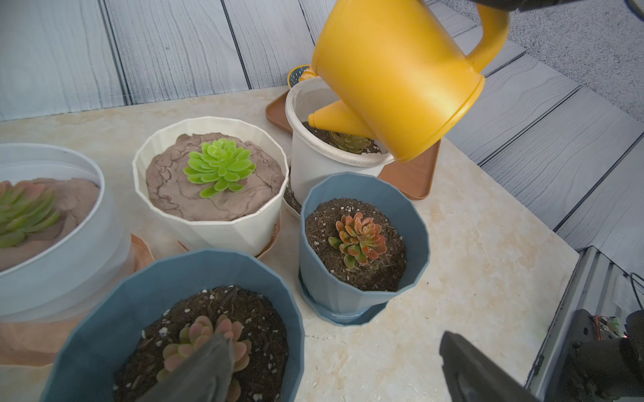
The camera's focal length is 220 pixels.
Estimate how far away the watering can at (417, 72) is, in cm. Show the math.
Actual size ~ 12.2 cm
Opposite edges: (321, 33), (478, 97)
Apparent size = sqrt((478 - 321)**2 + (97 - 33)**2) = 170 px
Depth = focal length * actual size / apparent size = 220 * 12.2 / 170 = 15.8 cm
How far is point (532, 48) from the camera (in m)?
0.483
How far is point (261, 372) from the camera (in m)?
0.176
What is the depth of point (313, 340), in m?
0.272
